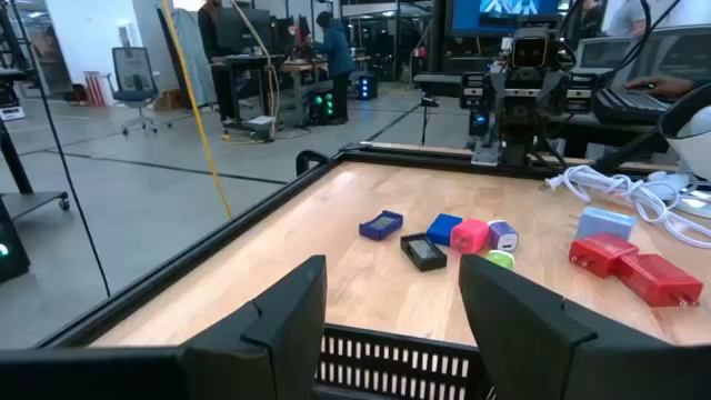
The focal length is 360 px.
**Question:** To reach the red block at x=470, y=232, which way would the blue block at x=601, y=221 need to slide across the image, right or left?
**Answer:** Left

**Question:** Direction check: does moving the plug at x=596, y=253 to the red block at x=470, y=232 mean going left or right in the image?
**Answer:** Left

